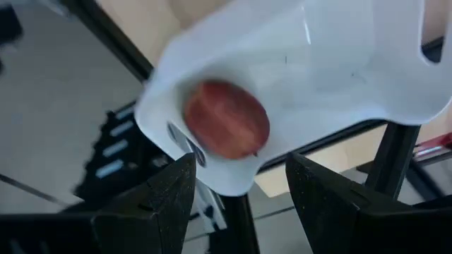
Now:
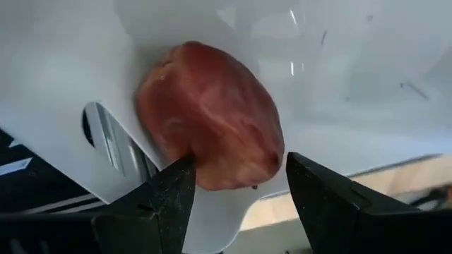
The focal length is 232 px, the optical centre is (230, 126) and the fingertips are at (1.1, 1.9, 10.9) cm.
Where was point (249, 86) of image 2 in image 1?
[241, 98]
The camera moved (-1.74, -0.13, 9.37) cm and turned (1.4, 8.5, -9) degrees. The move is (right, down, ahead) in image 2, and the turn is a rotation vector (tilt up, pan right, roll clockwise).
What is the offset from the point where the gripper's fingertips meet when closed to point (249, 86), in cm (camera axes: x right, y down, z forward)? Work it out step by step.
In image 1: (241, 98)
Lens distortion: too large to triangulate
Estimated depth ≈ 11.3 cm
Right of the camera = (x − centre x) × depth ÷ focal length = (249 − 230) × 11.3 ÷ 232 = 0.9 cm
Down from the camera = (y − centre y) × depth ÷ focal length = (86 − 126) × 11.3 ÷ 232 = -1.9 cm
From the fingertips = (right, down, depth) − fingertips = (0.9, -1.9, 11.3) − (1.1, 1.9, 10.9) = (-0.2, -3.8, 0.4) cm
Between the fingers? no
